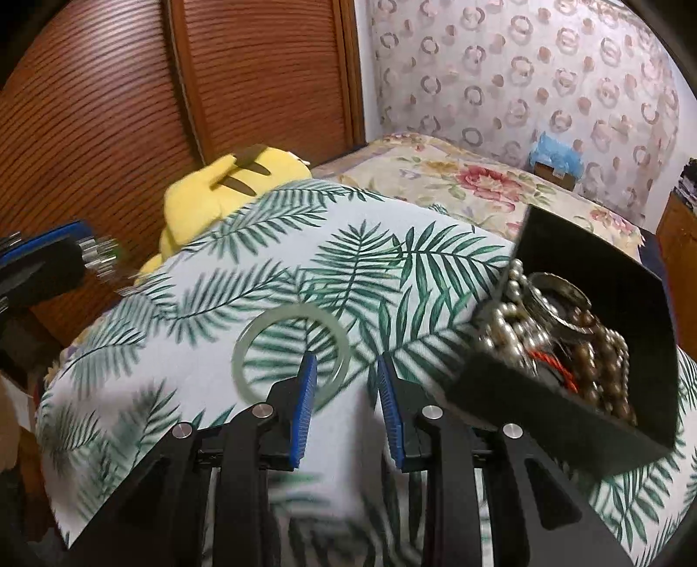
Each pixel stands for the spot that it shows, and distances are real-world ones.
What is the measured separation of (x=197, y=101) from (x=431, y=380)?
82.5 cm

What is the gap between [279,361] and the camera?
153 millimetres

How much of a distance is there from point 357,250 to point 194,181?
0.45 meters

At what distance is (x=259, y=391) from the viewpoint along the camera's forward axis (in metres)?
0.14

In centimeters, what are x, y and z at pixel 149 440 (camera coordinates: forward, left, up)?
(11.7, 12.6, -9.3)

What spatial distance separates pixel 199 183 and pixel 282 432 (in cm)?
54.4

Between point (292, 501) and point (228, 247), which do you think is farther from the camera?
point (228, 247)

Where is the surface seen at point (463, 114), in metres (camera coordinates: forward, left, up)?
(1.432, -0.808, 1.252)

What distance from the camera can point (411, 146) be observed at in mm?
1047

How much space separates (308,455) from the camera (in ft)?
0.38

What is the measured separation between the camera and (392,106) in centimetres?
169.8

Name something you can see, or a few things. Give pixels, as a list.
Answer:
- black box (610,279)
- pale green bangle (257,327)

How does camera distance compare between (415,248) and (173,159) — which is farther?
(173,159)

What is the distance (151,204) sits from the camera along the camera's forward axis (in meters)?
0.58

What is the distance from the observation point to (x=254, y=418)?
7.3cm

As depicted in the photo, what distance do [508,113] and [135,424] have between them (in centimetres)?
207.9

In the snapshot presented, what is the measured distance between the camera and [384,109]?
1.74 m

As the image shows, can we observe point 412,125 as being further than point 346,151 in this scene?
Yes
